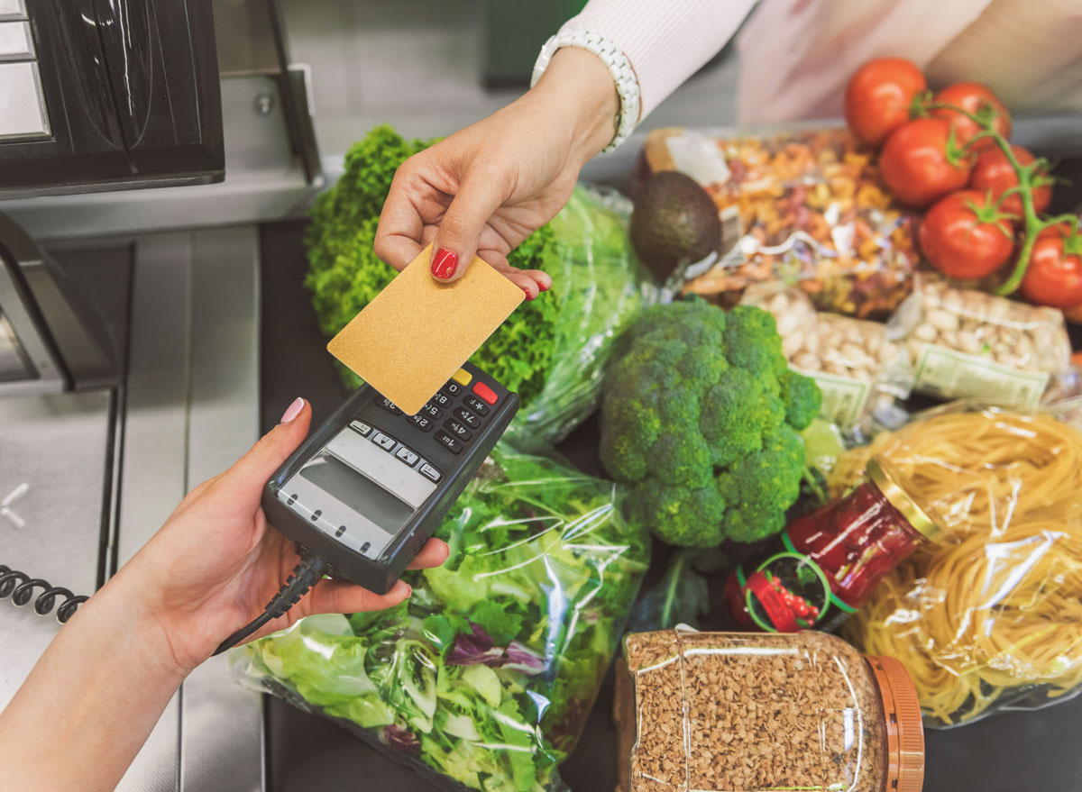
Query: For a 30mm opening, is the jar of red sauce located at (831, 556) narrow enough? Reply YES or NO.
Result: NO
Query: Tell me the width of the card payment terminal in the real world.
Result: 80mm wide.
Query: the depth at the jar of red sauce located at (831, 556)?
Result: It's roughly 616mm from the lens.
Query: Next: overall length of the card payment terminal.
Result: I'd guess 132mm.
